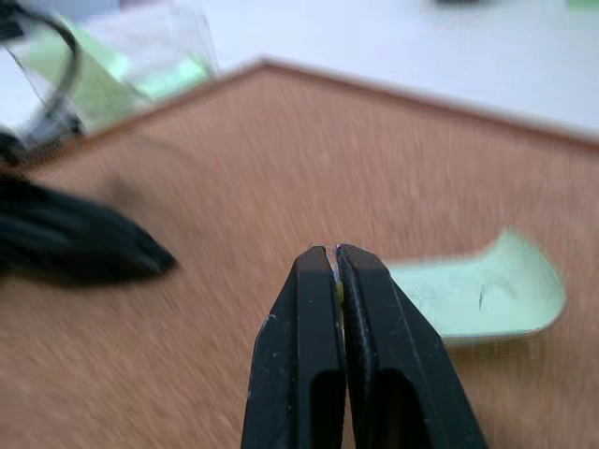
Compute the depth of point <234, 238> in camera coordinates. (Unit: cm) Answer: 17 centimetres.
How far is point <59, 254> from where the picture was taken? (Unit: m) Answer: I'd estimate 0.14 metres.
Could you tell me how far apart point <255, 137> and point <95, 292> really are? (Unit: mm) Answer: About 132 millimetres apart.
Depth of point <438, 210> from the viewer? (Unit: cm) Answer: The camera is 17 centimetres from point <438, 210>.
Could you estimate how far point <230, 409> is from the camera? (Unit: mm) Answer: Point <230, 409> sits about 111 millimetres away.
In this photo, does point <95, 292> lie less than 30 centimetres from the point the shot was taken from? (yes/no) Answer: yes
